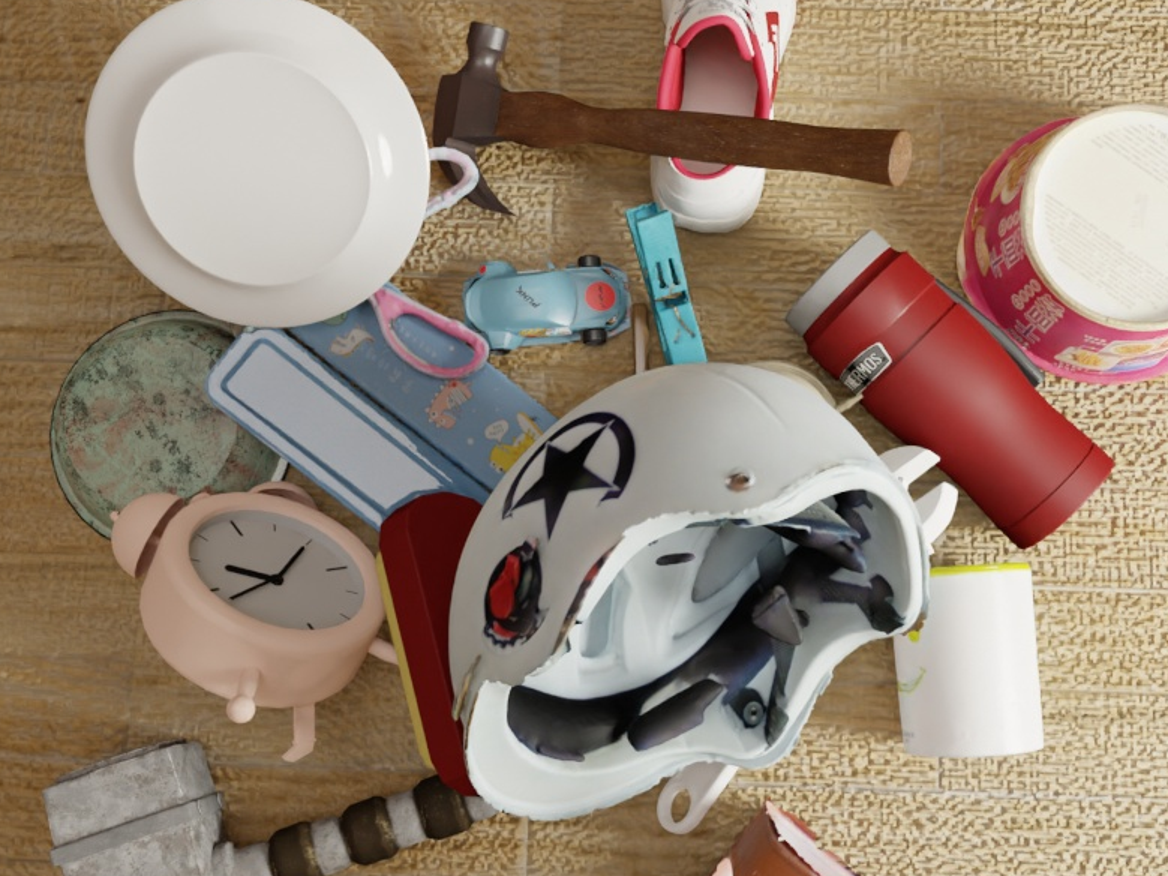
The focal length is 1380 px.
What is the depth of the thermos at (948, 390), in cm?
83.2
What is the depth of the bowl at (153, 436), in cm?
85.8
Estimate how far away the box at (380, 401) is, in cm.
83.8
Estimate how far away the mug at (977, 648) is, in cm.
80.3
